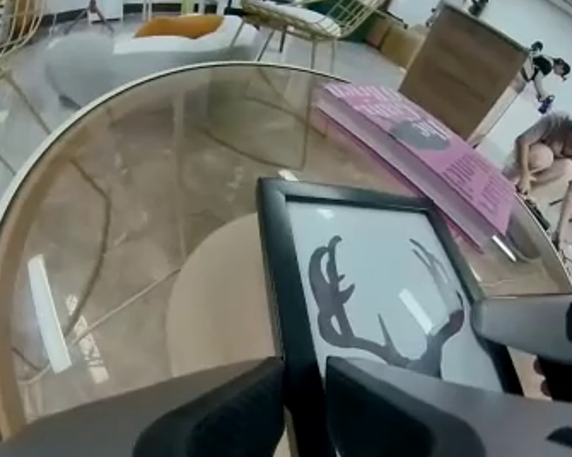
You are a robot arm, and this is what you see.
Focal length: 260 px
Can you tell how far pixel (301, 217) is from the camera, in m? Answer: 0.13 metres.
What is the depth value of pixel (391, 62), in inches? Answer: 117 inches.
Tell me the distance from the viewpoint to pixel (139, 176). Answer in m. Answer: 0.21 metres.
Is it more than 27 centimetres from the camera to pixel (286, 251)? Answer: No.
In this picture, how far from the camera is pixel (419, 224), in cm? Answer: 14 centimetres.
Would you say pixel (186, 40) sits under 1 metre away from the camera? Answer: Yes.
